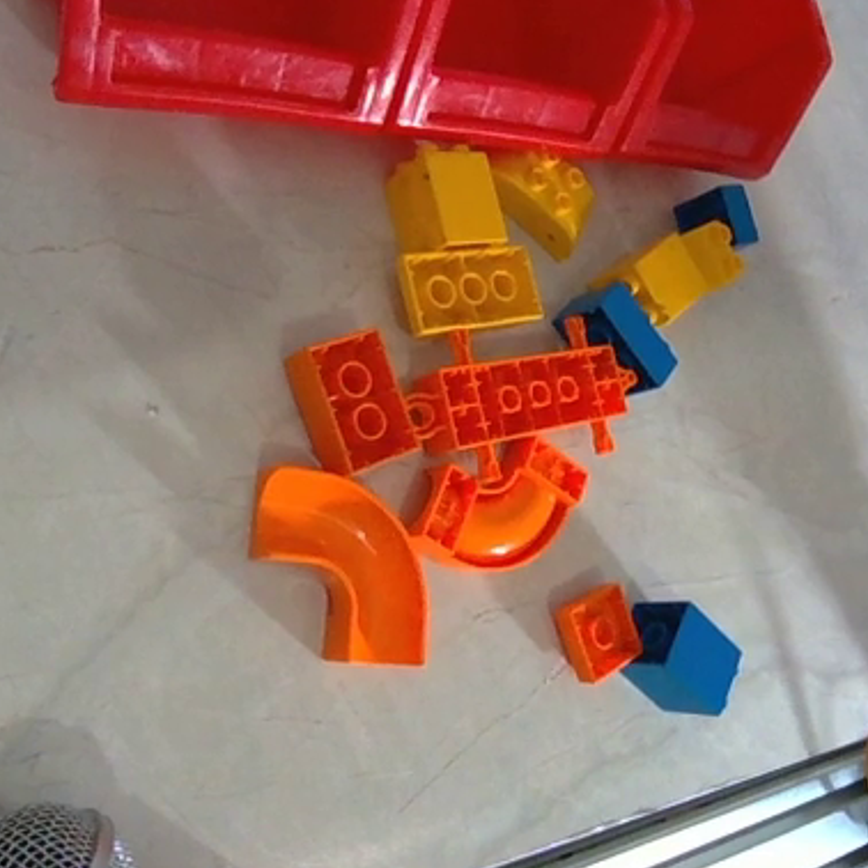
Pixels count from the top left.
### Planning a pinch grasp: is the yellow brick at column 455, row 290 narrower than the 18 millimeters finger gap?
No

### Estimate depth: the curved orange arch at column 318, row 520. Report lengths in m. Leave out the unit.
0.315

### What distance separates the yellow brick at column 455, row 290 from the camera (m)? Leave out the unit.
0.359

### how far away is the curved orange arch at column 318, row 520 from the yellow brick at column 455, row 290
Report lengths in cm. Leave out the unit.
10.8

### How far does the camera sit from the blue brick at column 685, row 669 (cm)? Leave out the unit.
37.1

